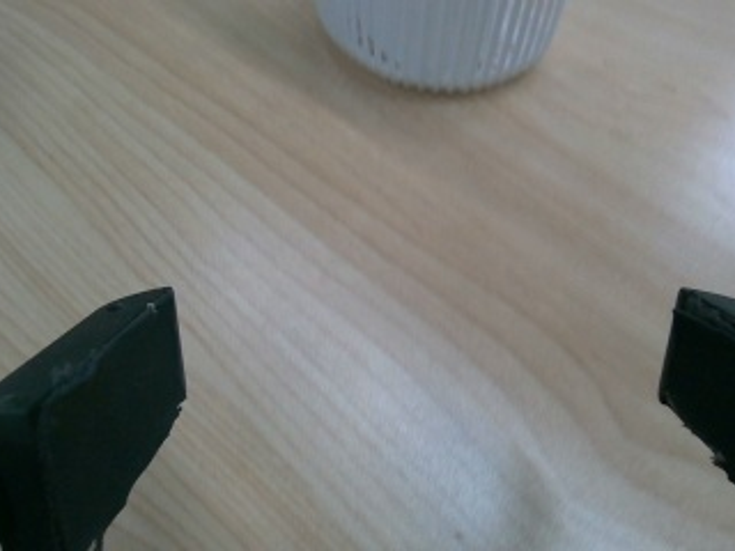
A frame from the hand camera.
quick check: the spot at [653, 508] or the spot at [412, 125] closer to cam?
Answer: the spot at [653, 508]
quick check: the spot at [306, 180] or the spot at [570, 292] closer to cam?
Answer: the spot at [570, 292]
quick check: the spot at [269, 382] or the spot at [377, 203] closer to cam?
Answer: the spot at [269, 382]
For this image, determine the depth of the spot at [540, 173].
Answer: 19.9 centimetres
